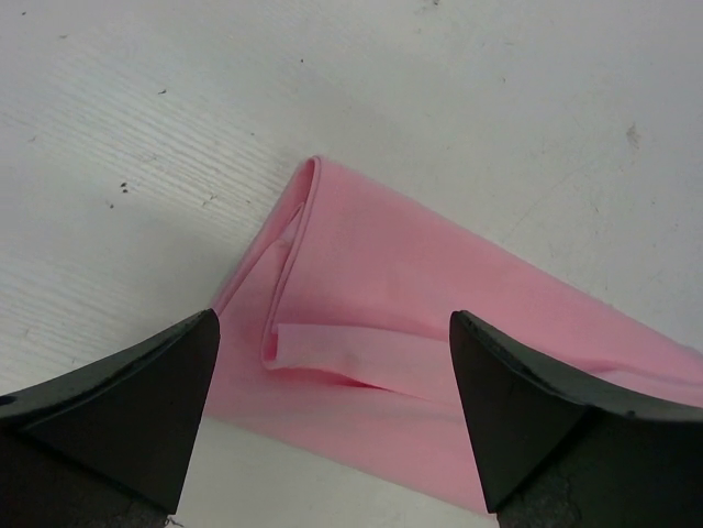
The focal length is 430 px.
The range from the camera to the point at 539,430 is 8.0 cm.
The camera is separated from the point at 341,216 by 25.4 cm.
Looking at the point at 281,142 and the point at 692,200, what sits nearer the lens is the point at 281,142.
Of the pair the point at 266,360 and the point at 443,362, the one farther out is the point at 443,362.
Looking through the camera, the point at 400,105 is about 26.0 cm away.
